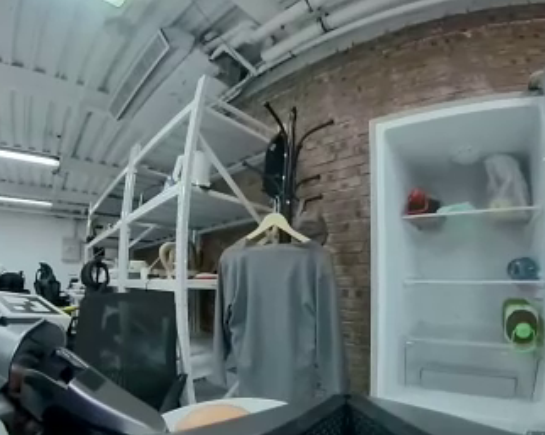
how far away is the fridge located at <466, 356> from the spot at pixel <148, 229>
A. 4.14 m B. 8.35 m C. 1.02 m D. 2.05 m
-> D. 2.05 m
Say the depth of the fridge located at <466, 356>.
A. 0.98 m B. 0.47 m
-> B. 0.47 m
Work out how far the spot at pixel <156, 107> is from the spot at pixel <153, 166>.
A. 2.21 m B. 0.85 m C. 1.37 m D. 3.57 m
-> B. 0.85 m
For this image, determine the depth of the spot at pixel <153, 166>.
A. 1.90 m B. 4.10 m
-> A. 1.90 m
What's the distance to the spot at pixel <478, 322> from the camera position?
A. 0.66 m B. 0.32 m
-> A. 0.66 m
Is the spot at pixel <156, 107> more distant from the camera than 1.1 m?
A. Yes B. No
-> A. Yes
